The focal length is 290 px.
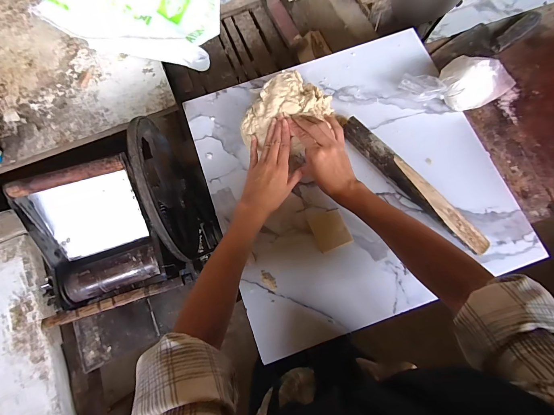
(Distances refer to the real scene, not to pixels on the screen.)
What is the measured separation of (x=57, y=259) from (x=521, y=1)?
241.6 centimetres

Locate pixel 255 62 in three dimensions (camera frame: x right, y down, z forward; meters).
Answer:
(-0.080, -0.526, 1.038)

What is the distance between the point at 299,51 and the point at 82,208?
86.0 centimetres

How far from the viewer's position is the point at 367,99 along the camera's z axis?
55.3cm

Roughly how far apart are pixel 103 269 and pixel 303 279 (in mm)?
327

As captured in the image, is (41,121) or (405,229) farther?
(41,121)

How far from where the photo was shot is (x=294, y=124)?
1.522 ft

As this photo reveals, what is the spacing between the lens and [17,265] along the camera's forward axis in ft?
2.33

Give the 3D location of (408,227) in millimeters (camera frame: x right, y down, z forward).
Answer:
(176, 27, 383)

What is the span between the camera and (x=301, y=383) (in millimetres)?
448

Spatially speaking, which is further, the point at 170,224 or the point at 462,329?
the point at 170,224

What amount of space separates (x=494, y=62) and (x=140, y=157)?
0.62m

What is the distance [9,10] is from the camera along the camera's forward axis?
0.88 metres

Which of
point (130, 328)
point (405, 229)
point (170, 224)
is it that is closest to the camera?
point (405, 229)

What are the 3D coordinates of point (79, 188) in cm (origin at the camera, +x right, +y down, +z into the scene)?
(-52.5, -5.0, 76.0)

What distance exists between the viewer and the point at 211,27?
83.0cm

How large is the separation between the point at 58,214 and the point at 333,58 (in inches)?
30.16

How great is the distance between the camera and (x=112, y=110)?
799 mm

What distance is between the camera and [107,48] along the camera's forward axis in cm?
84.5

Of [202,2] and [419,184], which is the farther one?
[202,2]

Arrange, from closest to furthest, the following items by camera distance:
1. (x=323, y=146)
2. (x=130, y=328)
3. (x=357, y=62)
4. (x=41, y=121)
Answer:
1. (x=323, y=146)
2. (x=357, y=62)
3. (x=130, y=328)
4. (x=41, y=121)

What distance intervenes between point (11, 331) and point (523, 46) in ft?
4.24

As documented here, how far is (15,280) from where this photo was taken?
0.70m
